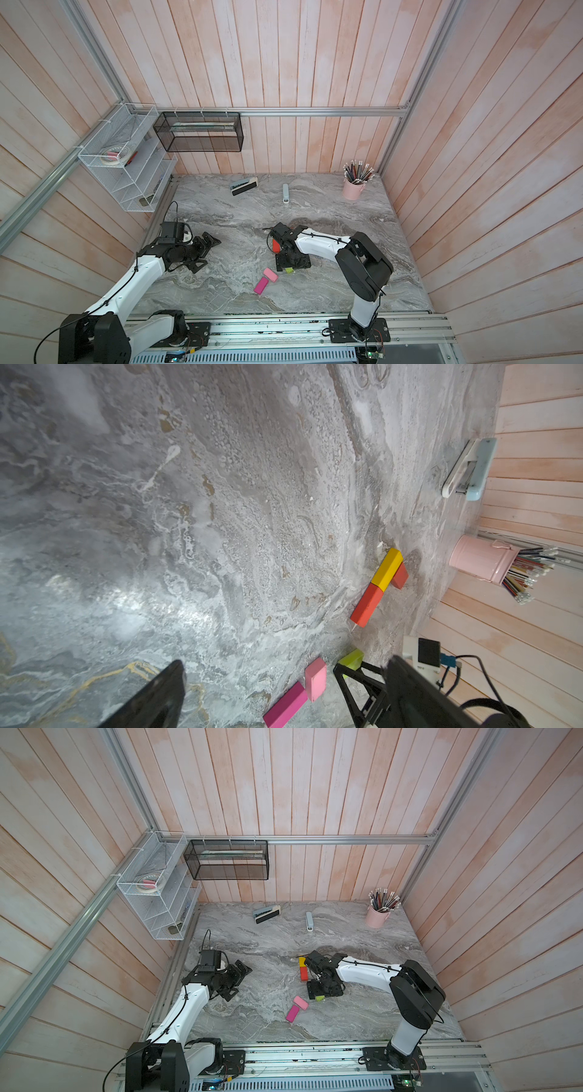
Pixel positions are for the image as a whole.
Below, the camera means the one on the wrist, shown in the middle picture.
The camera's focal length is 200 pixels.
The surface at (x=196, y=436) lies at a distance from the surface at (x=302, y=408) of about 3.0 inches.
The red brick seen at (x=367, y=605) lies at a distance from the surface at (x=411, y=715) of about 9.0 inches.
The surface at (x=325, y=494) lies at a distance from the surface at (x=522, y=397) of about 19.2 inches.
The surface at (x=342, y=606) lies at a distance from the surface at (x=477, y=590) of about 28.0 inches.
